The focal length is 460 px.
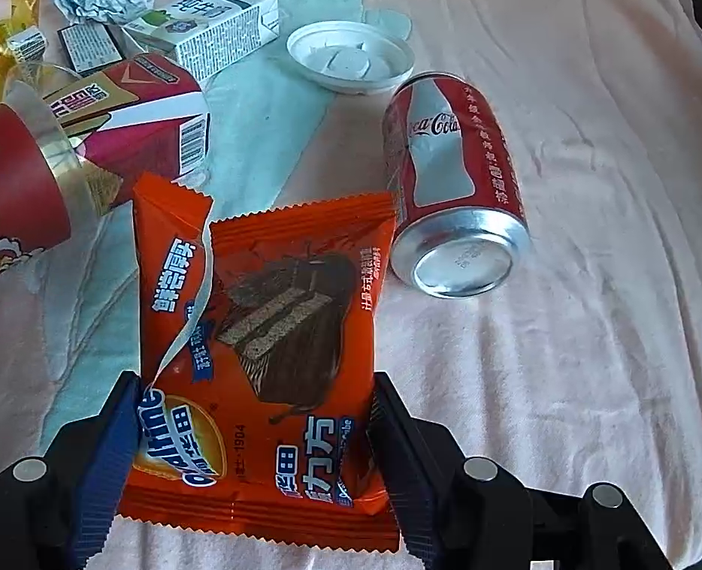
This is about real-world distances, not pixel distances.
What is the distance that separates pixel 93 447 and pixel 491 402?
17.2 cm

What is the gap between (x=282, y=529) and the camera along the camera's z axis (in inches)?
3.91

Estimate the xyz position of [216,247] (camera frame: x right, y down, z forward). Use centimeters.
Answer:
(-3.9, -1.1, 12.9)

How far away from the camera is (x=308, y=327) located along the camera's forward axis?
0.359ft

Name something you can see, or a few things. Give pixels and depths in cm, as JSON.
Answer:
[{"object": "orange snack wrapper", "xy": [275, 295], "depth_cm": 11.5}, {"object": "cola can", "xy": [455, 175], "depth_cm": 19.0}]

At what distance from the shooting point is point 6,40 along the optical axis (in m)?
0.203

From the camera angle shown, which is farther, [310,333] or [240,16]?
[240,16]

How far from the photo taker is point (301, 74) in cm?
31.0

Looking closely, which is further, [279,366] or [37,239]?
[37,239]

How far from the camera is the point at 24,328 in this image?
0.621 ft

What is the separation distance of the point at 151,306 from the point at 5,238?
100 millimetres

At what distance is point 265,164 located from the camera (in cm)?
26.1

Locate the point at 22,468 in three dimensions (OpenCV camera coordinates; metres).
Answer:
(-0.057, 0.035, 0.063)

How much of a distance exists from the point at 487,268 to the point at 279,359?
124 millimetres

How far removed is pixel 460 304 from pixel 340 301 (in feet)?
0.419

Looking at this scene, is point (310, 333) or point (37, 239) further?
point (37, 239)

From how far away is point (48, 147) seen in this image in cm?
15.3

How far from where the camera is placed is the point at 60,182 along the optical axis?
16.0 cm
